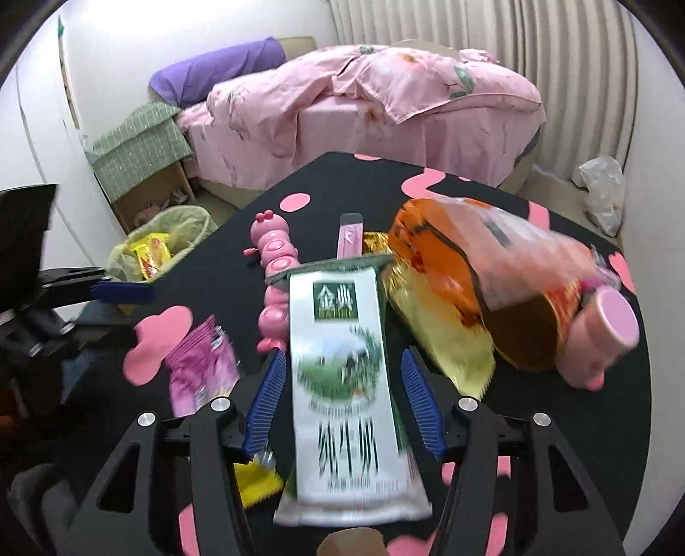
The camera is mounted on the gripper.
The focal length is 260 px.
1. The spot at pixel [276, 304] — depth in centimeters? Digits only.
18.6
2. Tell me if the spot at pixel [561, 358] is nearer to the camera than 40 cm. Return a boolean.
true
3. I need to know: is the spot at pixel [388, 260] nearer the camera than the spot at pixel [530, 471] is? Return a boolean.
false
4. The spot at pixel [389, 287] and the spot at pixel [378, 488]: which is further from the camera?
spot at pixel [389, 287]
